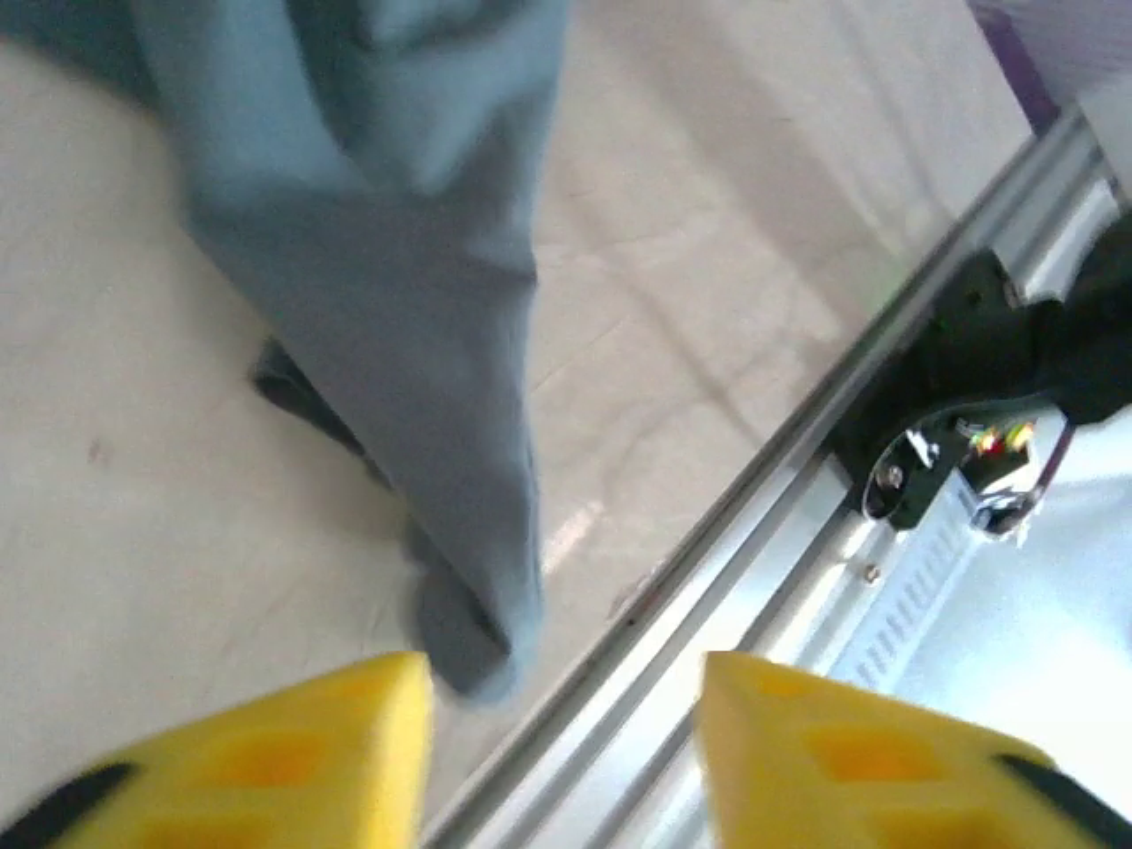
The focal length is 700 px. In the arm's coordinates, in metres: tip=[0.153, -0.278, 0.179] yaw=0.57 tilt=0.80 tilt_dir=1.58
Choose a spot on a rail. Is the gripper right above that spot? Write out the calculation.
Rail: at (796, 462)
Spot straight below the gripper: (327, 618)
Offset right in the picture ≈ 0.214 m
Offset up in the picture ≈ 0.065 m
Picture right, in the arm's axes = (cos(yaw), sin(yaw)) = (cos(0.57), sin(0.57)) = (0.842, 0.540)
Picture up, in the arm's axes = (-sin(yaw), cos(yaw)) = (-0.540, 0.842)
Move = offset right × picture right + offset up × picture up = 0.214 × (0.842, 0.540) + 0.065 × (-0.540, 0.842) = (0.145, 0.170) m
Goal = tip + move = (0.153, -0.278) + (0.145, 0.170) = (0.298, -0.108) m
Length of the move = √(0.145² + 0.170²) = 0.223 m
Lined up (within 0.02 m)? 0.223 ≥ 0.02, so no
